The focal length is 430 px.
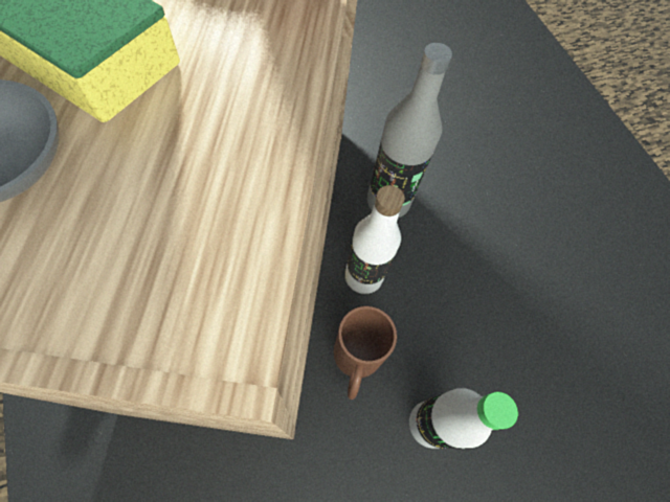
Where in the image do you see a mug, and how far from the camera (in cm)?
[363, 343], 62.2 cm

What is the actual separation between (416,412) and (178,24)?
503 millimetres

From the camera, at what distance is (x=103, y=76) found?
0.238 metres

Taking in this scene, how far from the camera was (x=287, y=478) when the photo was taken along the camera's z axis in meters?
0.547

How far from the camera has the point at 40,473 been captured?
0.532 meters

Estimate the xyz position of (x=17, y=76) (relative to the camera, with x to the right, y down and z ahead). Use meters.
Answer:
(-0.201, -0.110, 0.270)

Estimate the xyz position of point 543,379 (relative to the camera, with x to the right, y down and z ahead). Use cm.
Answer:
(30.4, 18.7, 62.1)

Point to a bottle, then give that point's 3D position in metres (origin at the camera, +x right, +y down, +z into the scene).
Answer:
(411, 131), at (0.097, -0.150, 0.535)

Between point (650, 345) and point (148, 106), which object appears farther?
point (650, 345)

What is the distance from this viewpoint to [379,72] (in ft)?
2.821

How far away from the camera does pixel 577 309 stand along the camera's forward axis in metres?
0.670

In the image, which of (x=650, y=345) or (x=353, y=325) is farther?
(x=650, y=345)

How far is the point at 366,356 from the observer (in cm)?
61.5

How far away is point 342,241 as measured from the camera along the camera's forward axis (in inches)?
27.36

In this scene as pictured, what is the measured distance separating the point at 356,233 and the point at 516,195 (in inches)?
14.66

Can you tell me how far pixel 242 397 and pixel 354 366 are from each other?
0.355 metres

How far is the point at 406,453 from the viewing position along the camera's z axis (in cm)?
56.8

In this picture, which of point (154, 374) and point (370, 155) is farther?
point (370, 155)

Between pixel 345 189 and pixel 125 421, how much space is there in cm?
47.7
